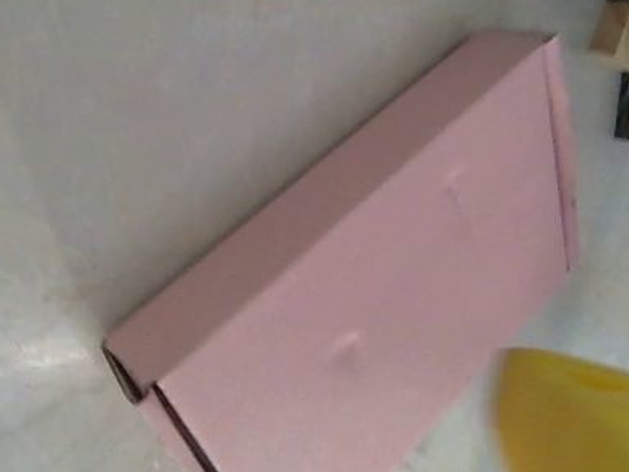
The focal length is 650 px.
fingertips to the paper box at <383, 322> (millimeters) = 159
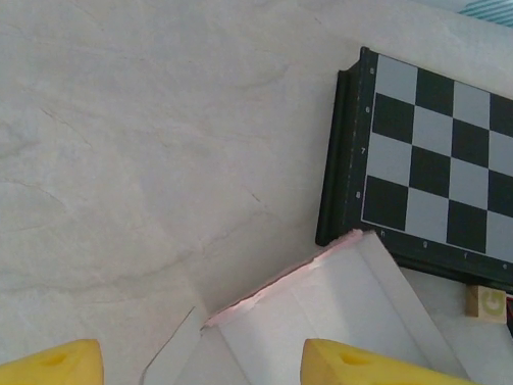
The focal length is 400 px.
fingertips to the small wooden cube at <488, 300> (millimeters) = 377
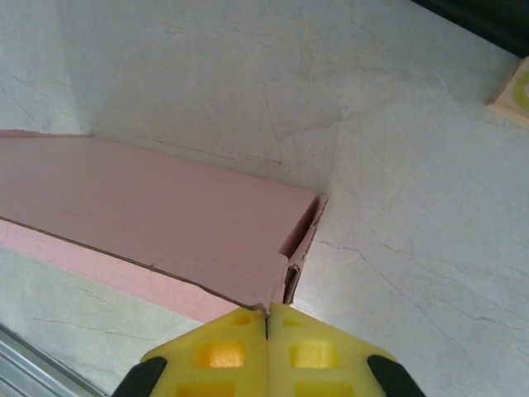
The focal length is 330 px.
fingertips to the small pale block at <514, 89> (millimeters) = 190
